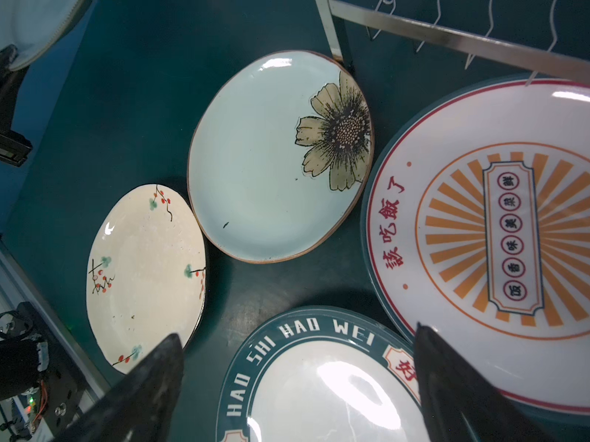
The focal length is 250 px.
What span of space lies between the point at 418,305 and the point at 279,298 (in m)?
0.118

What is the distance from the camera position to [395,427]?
0.620 ft

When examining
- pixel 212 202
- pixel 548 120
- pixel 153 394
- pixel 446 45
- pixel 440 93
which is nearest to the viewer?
pixel 153 394

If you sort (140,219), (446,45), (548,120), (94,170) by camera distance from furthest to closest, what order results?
(94,170)
(140,219)
(548,120)
(446,45)

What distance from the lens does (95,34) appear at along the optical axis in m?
0.440

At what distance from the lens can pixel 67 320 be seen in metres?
0.368

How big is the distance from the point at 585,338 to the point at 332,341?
15.4 cm

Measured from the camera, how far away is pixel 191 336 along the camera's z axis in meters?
0.254

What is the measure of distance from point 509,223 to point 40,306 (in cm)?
60.1

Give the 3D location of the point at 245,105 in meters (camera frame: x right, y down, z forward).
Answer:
(-0.054, -0.120, 0.264)

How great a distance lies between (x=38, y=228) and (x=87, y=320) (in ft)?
0.696

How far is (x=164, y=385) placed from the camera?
0.276 ft

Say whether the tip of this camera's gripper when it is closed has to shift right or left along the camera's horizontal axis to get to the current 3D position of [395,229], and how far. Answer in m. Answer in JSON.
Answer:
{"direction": "right", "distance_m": 0.082}

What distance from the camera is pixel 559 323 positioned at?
0.163 m

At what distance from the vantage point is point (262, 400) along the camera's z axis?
8.93 inches

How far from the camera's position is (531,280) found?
0.170 m

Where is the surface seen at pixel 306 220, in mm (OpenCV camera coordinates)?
(11, -1, 229)

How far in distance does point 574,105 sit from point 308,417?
0.285 meters

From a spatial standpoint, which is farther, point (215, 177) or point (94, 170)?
point (94, 170)

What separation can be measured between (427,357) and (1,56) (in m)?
0.403

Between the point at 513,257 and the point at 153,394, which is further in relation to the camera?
the point at 513,257

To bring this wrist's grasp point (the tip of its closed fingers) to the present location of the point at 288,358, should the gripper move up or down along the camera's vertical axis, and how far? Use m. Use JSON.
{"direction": "down", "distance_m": 0.066}

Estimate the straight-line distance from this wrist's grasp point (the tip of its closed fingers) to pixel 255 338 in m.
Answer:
0.142

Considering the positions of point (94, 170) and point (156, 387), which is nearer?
point (156, 387)

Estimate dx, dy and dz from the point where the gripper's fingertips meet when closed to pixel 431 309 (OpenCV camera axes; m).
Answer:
(0.100, 0.016, 0.088)

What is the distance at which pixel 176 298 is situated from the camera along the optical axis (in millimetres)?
282

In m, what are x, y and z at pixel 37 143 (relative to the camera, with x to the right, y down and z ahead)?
(-0.502, -0.142, 0.466)
